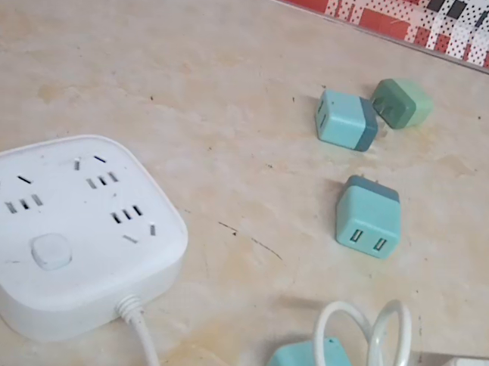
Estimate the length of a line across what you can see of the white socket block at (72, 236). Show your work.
Physical size ≈ 10.0 cm
Endpoints: (25, 146), (115, 316)
Size in the image = sqrt((115 - 25)^2 + (316 - 146)^2) = 192 px
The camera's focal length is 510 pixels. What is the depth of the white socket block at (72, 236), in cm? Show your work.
Depth = focal length * physical size / size in the image = 510 * 10.0 / 192 = 26.6 cm
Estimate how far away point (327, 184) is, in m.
0.396
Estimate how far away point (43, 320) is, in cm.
23.0
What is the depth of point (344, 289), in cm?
33.6
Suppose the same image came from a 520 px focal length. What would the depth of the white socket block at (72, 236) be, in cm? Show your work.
Depth = focal length * physical size / size in the image = 520 * 10.0 / 192 = 27.1 cm
